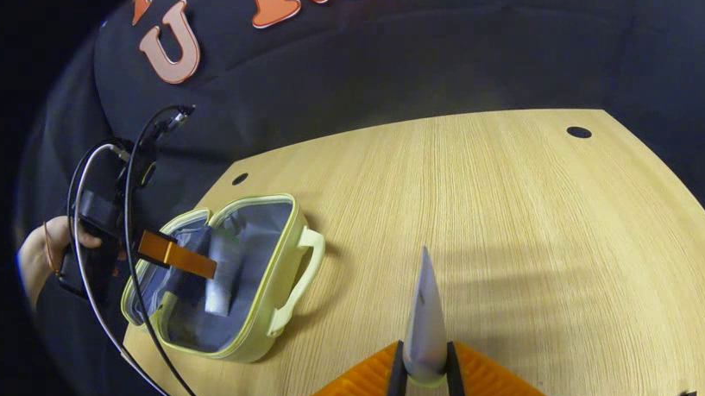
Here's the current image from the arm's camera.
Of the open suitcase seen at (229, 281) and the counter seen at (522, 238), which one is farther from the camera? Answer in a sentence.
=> That would be the open suitcase.
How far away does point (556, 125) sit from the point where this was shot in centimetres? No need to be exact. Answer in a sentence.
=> Point (556, 125) sits about 46 cm away.
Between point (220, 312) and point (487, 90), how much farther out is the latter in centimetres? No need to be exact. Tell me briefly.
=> Roughly 18 cm farther from the camera.
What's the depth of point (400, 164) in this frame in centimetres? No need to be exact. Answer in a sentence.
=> Its depth is about 52 cm.
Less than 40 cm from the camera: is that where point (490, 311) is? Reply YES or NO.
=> YES
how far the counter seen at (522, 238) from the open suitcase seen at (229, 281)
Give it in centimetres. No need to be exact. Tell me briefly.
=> Around 42 cm.
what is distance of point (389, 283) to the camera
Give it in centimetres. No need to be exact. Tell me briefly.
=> Close to 32 cm.
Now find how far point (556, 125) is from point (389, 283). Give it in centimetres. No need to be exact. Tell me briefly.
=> Around 51 cm, point to point.
